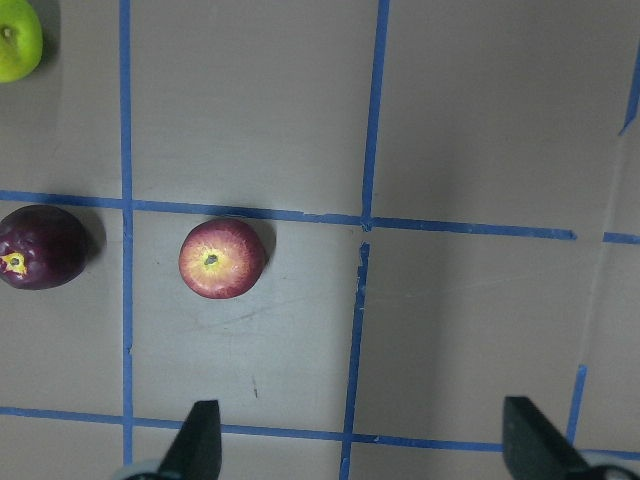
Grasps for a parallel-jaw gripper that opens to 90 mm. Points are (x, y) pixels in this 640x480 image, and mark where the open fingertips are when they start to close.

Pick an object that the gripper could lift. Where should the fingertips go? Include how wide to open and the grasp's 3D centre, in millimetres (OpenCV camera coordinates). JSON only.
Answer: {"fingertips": [[192, 220], [258, 290]], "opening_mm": 90, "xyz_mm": [-91, 13, 436]}

